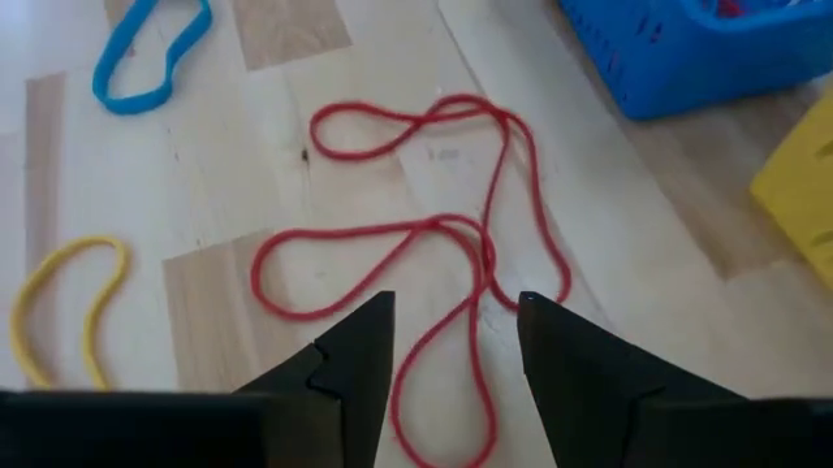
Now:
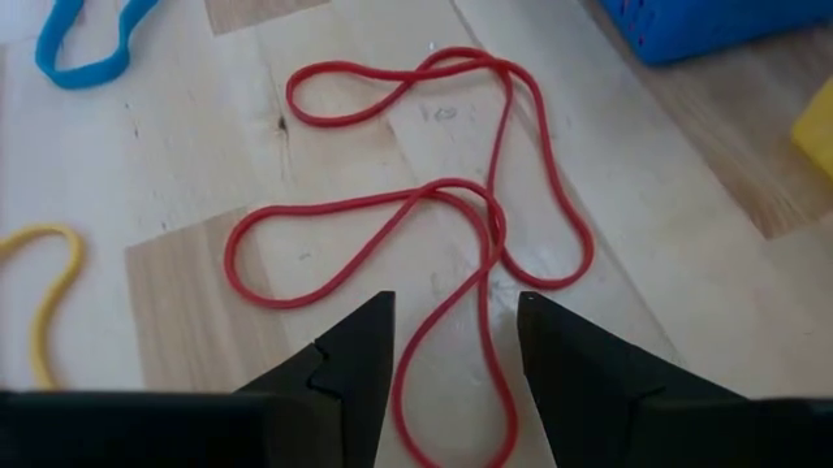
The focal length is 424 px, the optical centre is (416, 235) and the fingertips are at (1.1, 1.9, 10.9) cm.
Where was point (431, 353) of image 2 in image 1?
[426, 367]
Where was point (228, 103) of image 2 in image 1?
[258, 134]
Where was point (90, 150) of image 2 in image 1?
[136, 170]
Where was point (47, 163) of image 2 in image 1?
[99, 180]
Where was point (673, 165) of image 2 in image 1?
[647, 212]
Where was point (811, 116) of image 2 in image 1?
[767, 171]
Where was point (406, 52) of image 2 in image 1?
[415, 93]
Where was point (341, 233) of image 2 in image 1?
[353, 256]
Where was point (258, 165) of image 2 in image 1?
[282, 192]
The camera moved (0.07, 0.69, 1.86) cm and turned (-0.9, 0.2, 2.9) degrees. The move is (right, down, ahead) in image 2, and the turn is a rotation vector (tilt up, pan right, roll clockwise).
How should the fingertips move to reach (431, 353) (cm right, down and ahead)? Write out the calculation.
In image 1: (426, 367)
Lens distortion: small
Corrected for the turn = (426, 367) rotated by (0.9, -0.2, -2.9) degrees = (431, 359)
Shift in y = 359 - 353 = 6 px, too small to triangulate
Estimated depth ≈ 11.3 cm
Right of the camera = (x - centre x) × depth / focal length = (431 - 416) × 11.3 / 424 = 0.4 cm
Down from the camera = (y - centre y) × depth / focal length = (353 - 235) × 11.3 / 424 = 3.1 cm
From the fingertips = (right, down, depth) - fingertips = (0.4, 3.1, 11.3) - (1.1, 1.9, 10.9) = (-0.7, 1.2, 0.4) cm
Is that point where the fingertips would close? maybe
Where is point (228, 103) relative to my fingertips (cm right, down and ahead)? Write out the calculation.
In image 1: (258, 134)
Lens distortion: small
Corrected for the turn = (258, 134) rotated by (0.9, -0.2, -2.9) degrees = (251, 135)
Shift in y = 135 - 103 = 32 px
Pixels from centre = 135 - 235 = -100 px
Depth = (focal length × move down - pixels from centre × move ahead) / shift = (424 × 0.69 - (-100) × 1.86) / 32 = (292.56 - (-186)) / 32 = 478.56 / 32 = 15.0 cm
Right of the camera = (x - centre x) × depth / focal length = (228 - 416) × 15.0 / 424 = -6.7 cm
Down from the camera = (y - centre y) × depth / focal length = (103 - 235) × 15.0 / 424 = -4.7 cm
From the fingertips = (right, down, depth) - fingertips = (-6.7, -4.7, 15.0) - (1.1, 1.9, 10.9) = (-7.8, -6.6, 4.1) cm
Is that point where the fingertips would close? no
